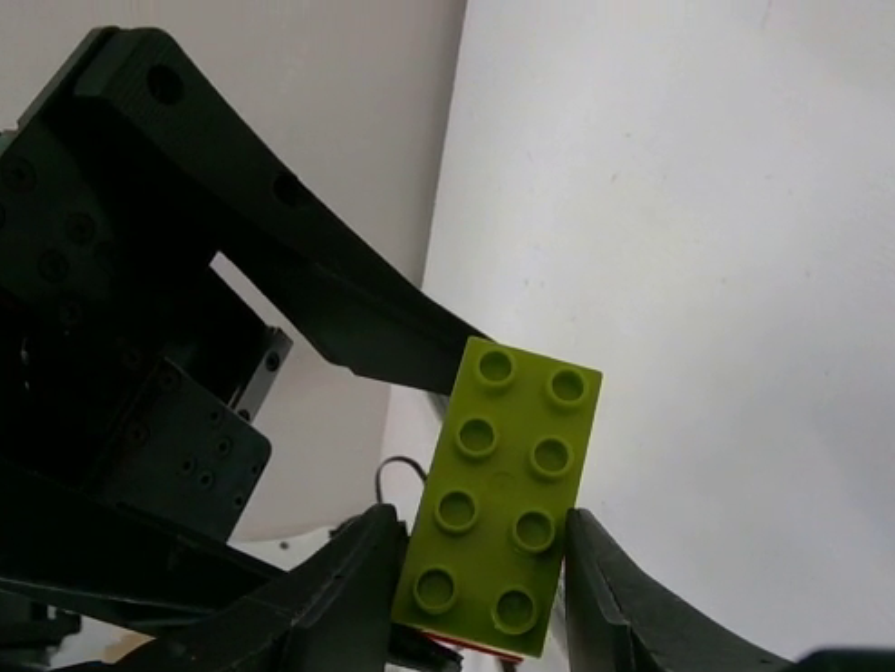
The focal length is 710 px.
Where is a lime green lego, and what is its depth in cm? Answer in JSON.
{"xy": [482, 566], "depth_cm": 13.8}
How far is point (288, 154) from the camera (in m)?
0.655
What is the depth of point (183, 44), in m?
0.570
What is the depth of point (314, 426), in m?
0.866
